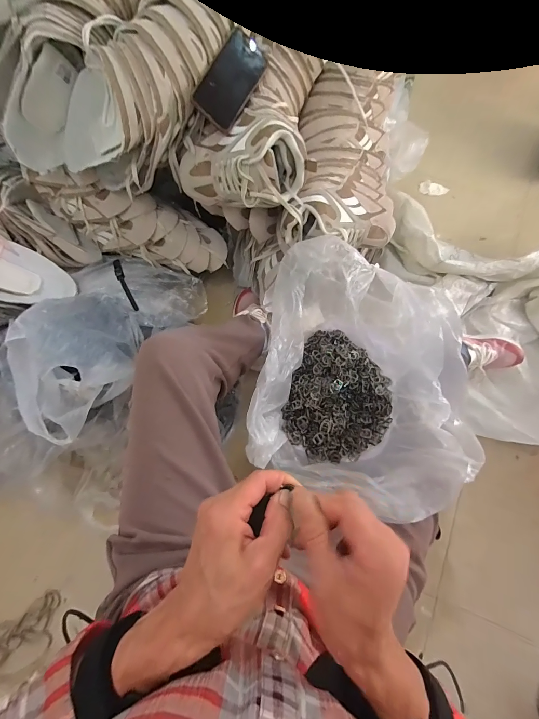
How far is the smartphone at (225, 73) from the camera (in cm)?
55.0
